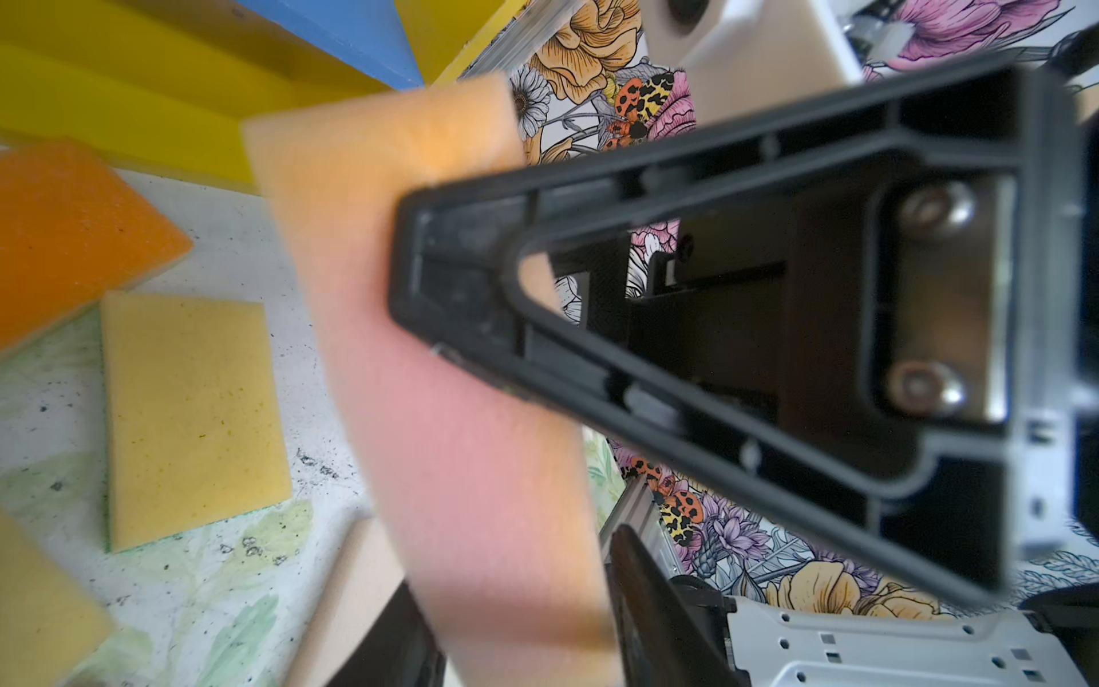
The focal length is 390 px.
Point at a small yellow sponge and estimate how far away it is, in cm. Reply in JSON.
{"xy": [200, 468], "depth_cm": 19.5}
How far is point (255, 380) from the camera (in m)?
0.228
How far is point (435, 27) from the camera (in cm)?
26.2
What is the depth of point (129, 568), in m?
0.177
